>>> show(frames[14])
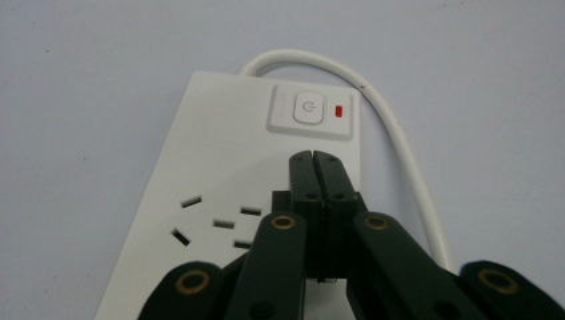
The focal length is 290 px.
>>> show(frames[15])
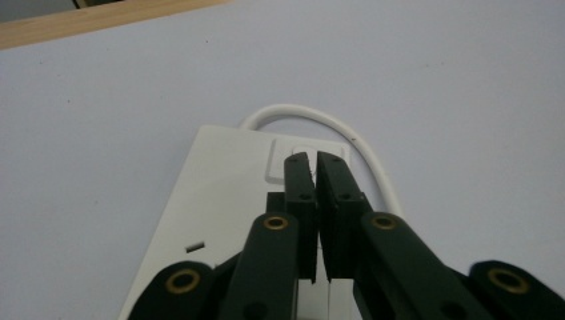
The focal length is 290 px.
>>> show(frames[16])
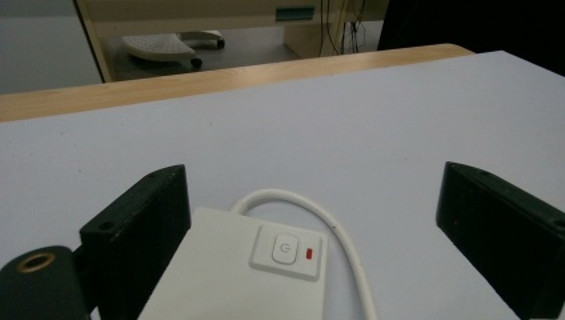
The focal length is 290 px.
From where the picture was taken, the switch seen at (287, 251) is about 16 cm away.
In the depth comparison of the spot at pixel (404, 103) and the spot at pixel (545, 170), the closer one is the spot at pixel (545, 170).
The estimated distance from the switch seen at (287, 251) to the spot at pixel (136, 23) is 137 cm.
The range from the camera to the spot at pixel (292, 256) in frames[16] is 16 cm.
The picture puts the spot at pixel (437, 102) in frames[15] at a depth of 22 cm.
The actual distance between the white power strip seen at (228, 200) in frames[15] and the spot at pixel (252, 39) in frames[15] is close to 18 cm.
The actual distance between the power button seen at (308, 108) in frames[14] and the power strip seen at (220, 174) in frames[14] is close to 5 cm.
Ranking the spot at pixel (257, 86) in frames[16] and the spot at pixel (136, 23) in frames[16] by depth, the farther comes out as the spot at pixel (136, 23) in frames[16].
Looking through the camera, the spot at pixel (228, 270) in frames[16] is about 15 cm away.
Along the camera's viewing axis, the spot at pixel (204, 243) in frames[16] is 16 cm out.
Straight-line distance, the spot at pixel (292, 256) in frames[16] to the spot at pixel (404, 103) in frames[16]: 28 cm.
